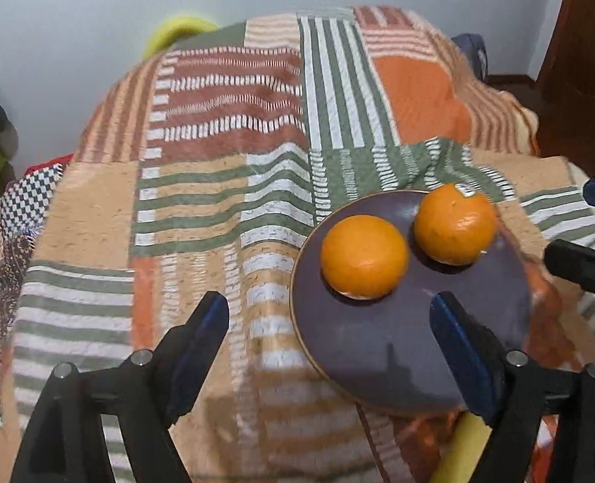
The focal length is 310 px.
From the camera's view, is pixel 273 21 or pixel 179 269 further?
pixel 273 21

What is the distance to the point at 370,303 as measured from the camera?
0.742ft

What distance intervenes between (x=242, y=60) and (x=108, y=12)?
0.885m

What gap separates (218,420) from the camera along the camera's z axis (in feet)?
0.633

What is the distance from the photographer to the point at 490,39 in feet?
3.900

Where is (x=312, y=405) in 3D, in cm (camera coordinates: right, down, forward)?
(0.8, 10.9, 18.3)

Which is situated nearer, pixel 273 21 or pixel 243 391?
pixel 243 391

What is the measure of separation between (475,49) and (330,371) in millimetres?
1433

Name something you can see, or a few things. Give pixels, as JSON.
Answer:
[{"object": "yellow banana-like fruit", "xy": [450, 476]}]

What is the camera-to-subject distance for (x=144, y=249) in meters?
0.269

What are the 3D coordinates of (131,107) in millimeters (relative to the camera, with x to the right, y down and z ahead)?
(-208, -156, 311)

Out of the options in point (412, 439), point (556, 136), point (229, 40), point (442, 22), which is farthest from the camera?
point (556, 136)

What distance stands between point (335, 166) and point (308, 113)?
0.276 ft

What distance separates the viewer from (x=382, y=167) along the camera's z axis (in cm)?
30.9

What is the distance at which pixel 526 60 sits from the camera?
1363mm

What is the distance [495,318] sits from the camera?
0.198 meters

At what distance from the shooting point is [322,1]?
35.79 inches

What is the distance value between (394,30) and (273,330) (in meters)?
0.506
